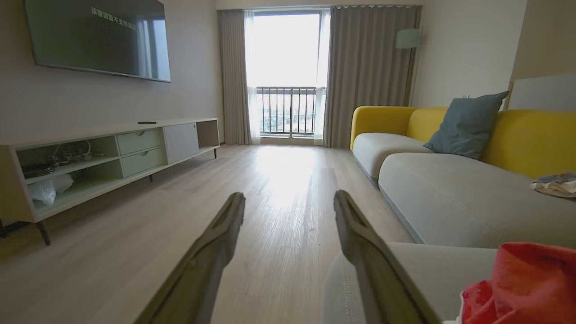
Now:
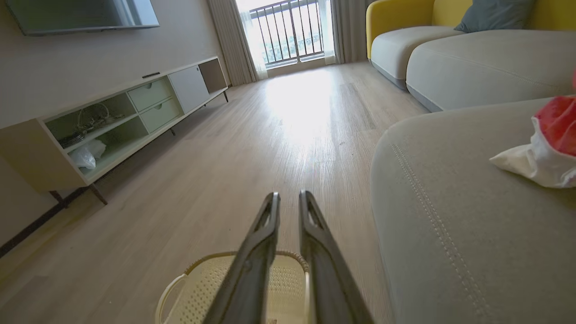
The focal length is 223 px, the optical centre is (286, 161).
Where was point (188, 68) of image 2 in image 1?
[185, 124]
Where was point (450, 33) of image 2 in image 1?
[419, 148]
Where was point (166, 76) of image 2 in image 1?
[161, 128]
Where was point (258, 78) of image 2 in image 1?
[251, 142]
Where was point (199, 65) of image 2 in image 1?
[197, 123]
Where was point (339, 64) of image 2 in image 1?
[325, 147]
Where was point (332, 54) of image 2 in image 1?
[320, 137]
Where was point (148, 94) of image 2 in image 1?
[137, 140]
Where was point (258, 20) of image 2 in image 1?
[262, 96]
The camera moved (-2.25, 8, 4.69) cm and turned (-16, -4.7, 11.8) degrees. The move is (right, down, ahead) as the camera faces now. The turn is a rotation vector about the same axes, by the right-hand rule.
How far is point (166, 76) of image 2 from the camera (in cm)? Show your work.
Same point in image 1: (161, 128)
Lens distortion: small
Corrected for the turn = (161, 128) rotated by (16, 4.7, -11.8) degrees = (166, 89)
Shift in y = 89 − 76 = 13 px
Pixels from centre = 89 − 161 = -72 px
Depth = (focal length × move down − pixels from centre × move ahead) ÷ shift = (223 × 8 − (-72) × 4.69) ÷ 13 = (1784 − (-337.68)) ÷ 13 = 2121.68 ÷ 13 = 163.2 cm
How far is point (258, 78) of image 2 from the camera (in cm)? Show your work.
Same point in image 1: (251, 142)
Lens distortion: small
Corrected for the turn = (251, 142) rotated by (16, 4.7, -11.8) degrees = (258, 83)
Shift in y = 83 − 78 = 5 px, too small to triangulate
Depth ≈ 331.1 cm
